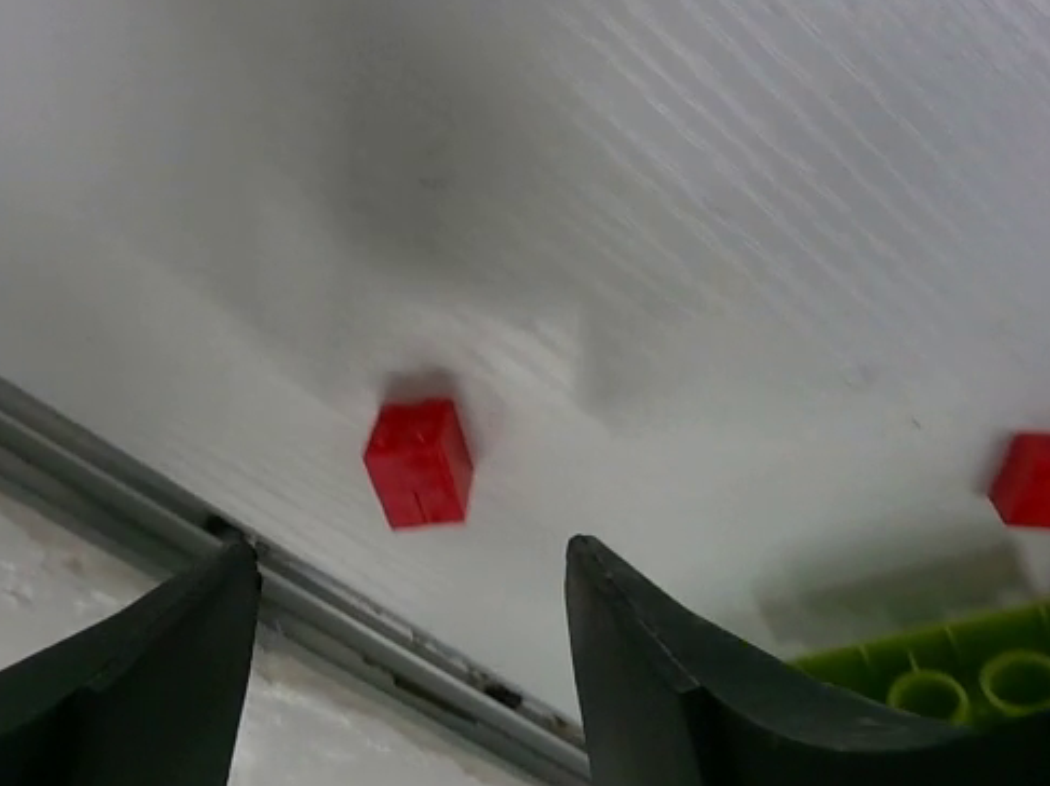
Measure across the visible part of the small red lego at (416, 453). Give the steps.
Actual span ≈ 2.4 cm
Edges: (411, 404), (425, 526)
Span in the image = √((425 - 411)² + (526 - 404)²) = 123 px
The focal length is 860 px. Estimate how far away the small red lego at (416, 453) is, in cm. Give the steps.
Depth = focal length · actual span / span in the image = 860 · 2.4 / 123 = 16.8 cm
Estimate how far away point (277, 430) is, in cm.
18.1
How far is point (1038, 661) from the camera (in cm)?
15.0
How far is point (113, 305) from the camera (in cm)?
16.8
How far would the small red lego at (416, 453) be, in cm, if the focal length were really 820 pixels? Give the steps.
Depth = focal length · actual span / span in the image = 820 · 2.4 / 123 = 16.0 cm
